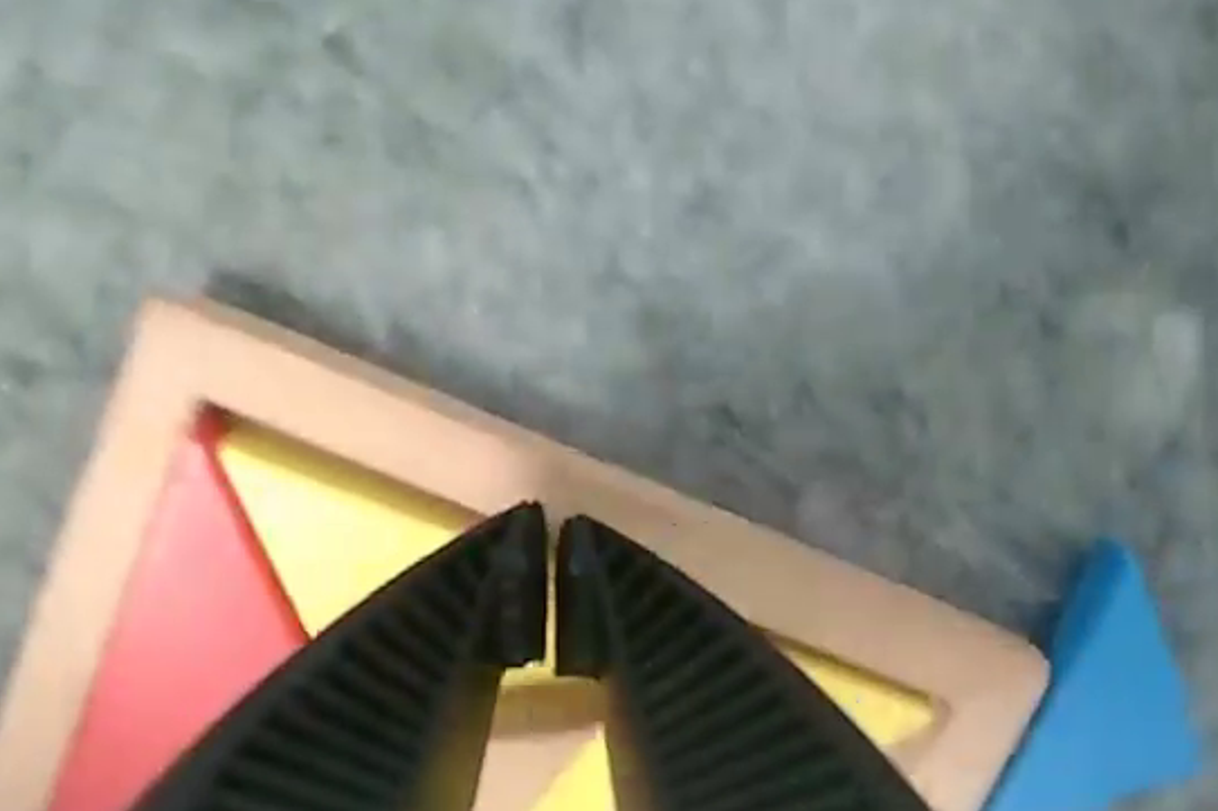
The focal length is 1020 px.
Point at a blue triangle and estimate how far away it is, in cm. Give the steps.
Pixel: (1100, 695)
Endpoints: (1046, 693), (1195, 750)
Apparent size = √((1195 - 1046)² + (750 - 693)²) = 160 px
True size ≈ 2.2 cm
Depth = focal length · true size / apparent size = 1020 · 2.2 / 160 = 14.0 cm
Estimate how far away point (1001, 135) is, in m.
0.128
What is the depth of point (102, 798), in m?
0.137
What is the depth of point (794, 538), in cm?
13.8
